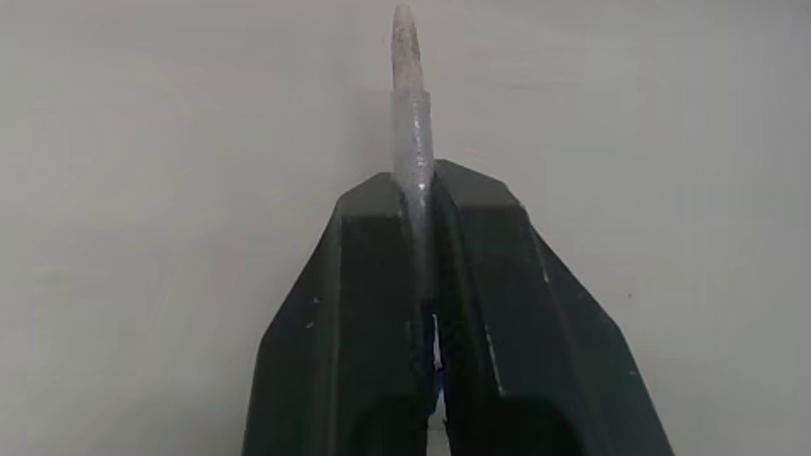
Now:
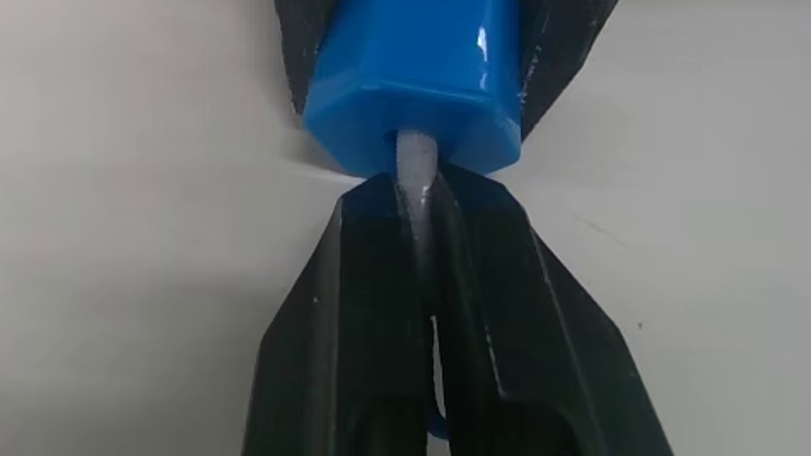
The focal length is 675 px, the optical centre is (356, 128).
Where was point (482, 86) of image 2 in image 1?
moved
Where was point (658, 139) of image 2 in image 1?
[713, 151]
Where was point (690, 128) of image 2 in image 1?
[744, 145]
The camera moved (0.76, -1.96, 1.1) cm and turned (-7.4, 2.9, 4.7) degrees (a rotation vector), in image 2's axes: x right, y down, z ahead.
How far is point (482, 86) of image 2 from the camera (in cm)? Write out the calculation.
In image 1: it moved, so can't triangulate
Depth by eye ≈ 8.8 cm
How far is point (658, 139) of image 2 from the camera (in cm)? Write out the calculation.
In image 1: (713, 151)
Lens distortion: small
Without the rotation = (713, 151) rotated by (7.4, -2.9, -4.7) degrees = (670, 37)
Shift in y = 37 - 139 = -102 px
Pixels from centre = 37 - 128 = -91 px
Depth = (focal length × move down - pixels from centre × move ahead) / shift = (675 × (-1.96) - (-91) × 1.1) / (-102) = (-1323 - (-100.1)) / (-102) = -1222.9 / (-102) = 12.0 cm
